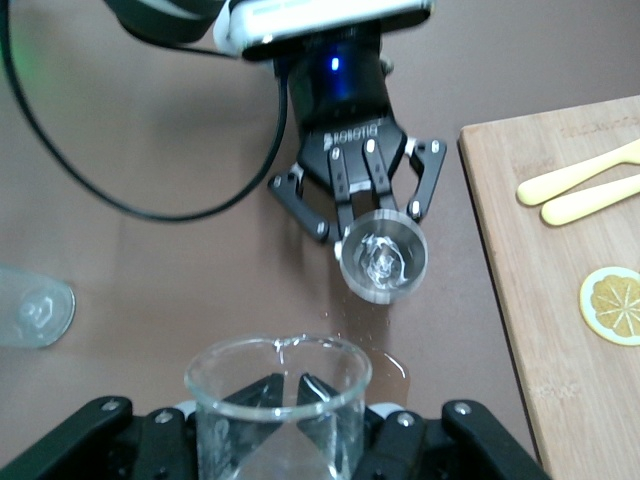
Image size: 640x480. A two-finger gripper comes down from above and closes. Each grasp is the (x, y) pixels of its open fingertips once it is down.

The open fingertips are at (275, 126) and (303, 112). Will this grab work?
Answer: Yes

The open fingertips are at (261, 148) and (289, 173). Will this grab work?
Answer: Yes

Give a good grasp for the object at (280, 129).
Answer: [[239, 145], [311, 122]]

